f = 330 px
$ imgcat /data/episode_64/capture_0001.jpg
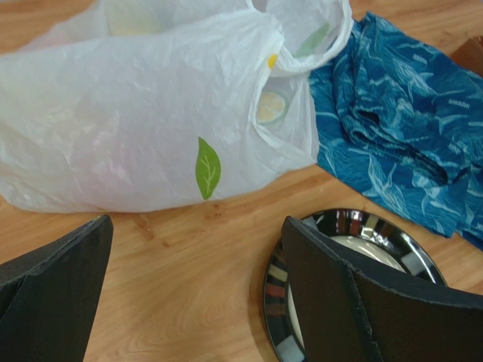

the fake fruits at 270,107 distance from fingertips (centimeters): 23.8
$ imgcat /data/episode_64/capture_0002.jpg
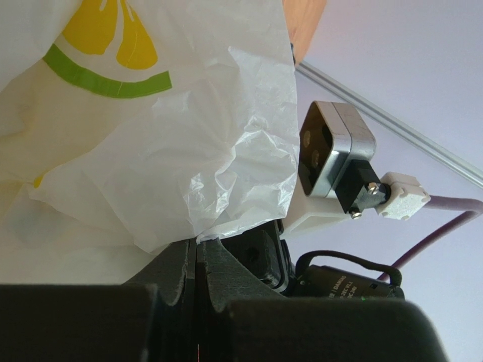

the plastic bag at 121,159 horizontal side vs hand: left
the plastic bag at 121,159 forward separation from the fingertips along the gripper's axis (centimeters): 0.6
